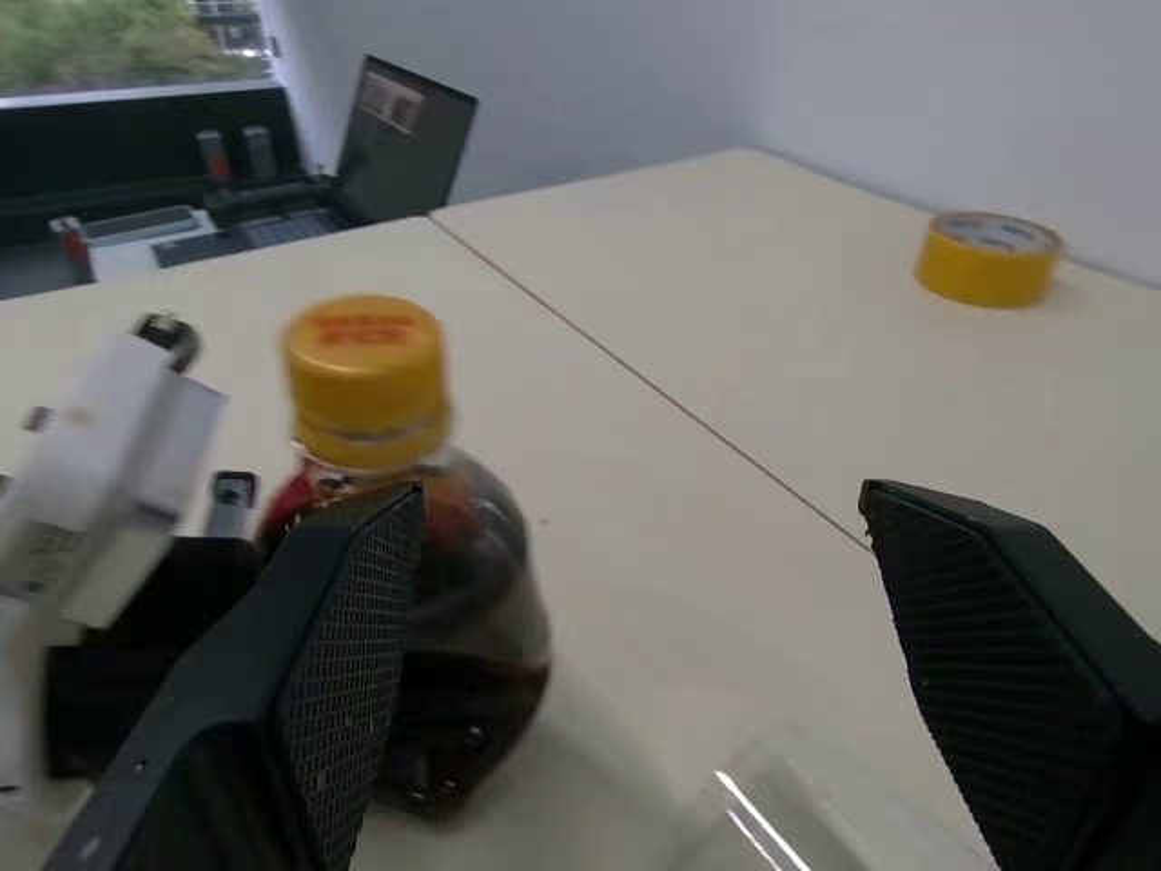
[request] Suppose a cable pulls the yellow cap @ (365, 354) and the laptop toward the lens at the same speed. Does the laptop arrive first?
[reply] no
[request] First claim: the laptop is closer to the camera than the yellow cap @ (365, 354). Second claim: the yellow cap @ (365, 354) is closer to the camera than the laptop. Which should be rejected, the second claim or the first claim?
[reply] the first claim
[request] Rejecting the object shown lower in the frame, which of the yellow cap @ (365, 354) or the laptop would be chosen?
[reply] the laptop
